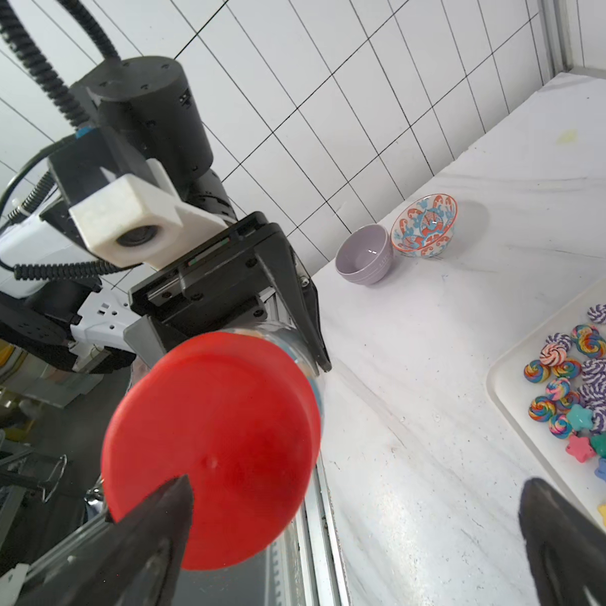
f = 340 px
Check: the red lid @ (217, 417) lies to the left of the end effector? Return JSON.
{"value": true}
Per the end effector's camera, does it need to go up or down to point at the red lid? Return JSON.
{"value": "up"}
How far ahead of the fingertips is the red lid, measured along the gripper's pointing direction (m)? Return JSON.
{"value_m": 0.015}
